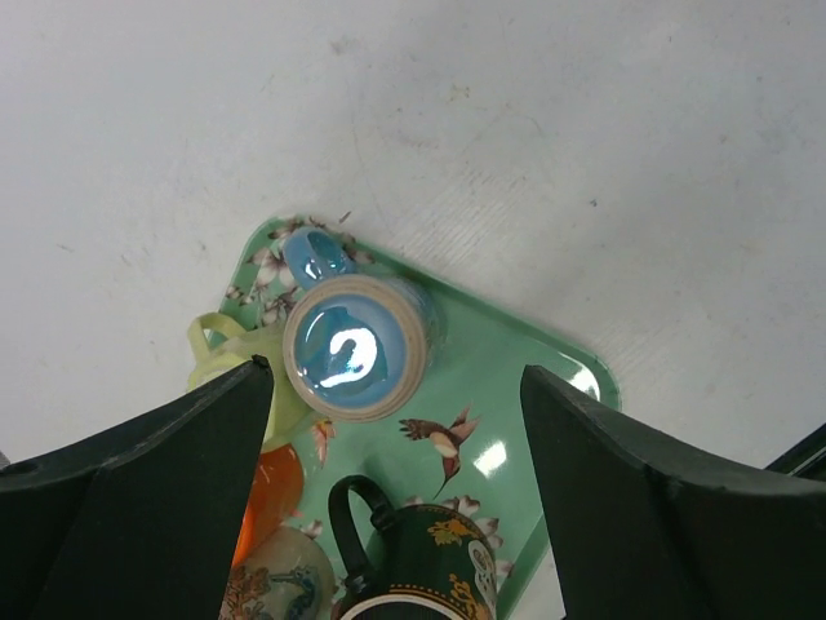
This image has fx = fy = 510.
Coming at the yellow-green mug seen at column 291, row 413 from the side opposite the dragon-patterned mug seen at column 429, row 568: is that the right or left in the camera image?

left

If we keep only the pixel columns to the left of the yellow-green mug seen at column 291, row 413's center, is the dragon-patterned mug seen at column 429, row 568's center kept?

no

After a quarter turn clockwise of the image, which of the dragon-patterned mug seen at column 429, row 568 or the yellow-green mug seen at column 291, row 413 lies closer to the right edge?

the yellow-green mug

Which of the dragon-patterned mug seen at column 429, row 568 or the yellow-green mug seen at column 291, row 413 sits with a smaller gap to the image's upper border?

the yellow-green mug

